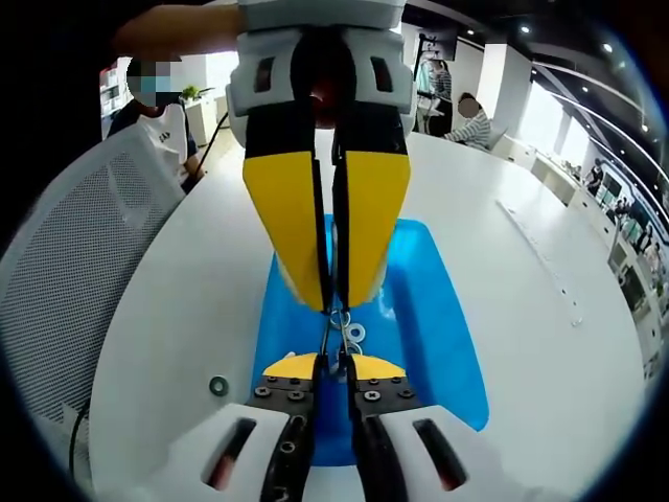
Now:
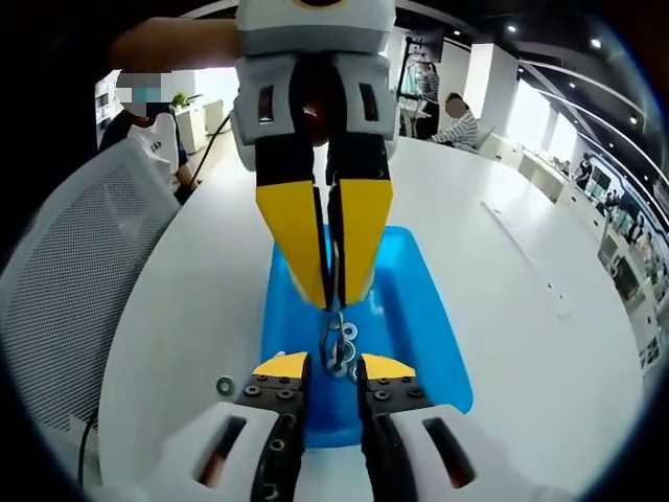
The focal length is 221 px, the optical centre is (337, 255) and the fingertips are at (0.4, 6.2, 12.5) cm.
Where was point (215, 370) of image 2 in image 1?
[210, 370]
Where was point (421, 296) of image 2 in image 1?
[436, 296]
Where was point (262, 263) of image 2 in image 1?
[265, 256]
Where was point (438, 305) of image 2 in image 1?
[455, 307]
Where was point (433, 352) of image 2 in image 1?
[447, 359]
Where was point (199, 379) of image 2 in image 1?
[192, 378]
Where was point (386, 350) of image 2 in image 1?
[393, 354]
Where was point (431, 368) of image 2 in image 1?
[444, 377]
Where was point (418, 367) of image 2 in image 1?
[429, 374]
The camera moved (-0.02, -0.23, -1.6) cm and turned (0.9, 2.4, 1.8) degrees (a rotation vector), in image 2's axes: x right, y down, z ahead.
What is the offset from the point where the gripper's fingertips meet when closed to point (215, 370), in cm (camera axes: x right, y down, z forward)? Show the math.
In image 1: (210, 370)
Lens distortion: large, but it mostly cancels out here
With the camera's turn undone = (210, 370) rotated by (-0.9, -2.4, -1.8) degrees = (200, 382)
Shift in x = 200 - 215 = -15 px
Pixels from centre = 200 - 337 = -137 px
Depth = (focal length * move right - pixels from centre * move ahead) / shift = (221 * (-0.02) - (-137) * (-1.6)) / (-15) = (-4.42 - 219.2) / (-15) = -223.62 / (-15) = 14.9 cm
Right of the camera ≈ -10.4 cm
Down from the camera ≈ 9.8 cm
From the fingertips = (right, down, depth) - fingertips = (-10.4, 9.8, 14.9) - (0.4, 6.2, 12.5) = (-10.8, 3.6, 2.4) cm
Would closing now pinch that exact spot? no
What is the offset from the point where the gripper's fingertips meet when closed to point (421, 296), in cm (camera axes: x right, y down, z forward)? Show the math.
In image 1: (436, 296)
Lens distortion: small
With the camera's turn undone = (436, 296) rotated by (-0.9, -2.4, -1.8) degrees = (427, 296)
Shift in x = 427 - 421 = 6 px, too small to triangulate
Depth by eye ≈ 16.6 cm
Right of the camera ≈ 6.8 cm
Down from the camera ≈ 3.3 cm
From the fingertips = (right, down, depth) - fingertips = (6.8, 3.3, 16.6) - (0.4, 6.2, 12.5) = (6.4, -2.9, 4.1) cm
Would closing now pinch that exact spot? no
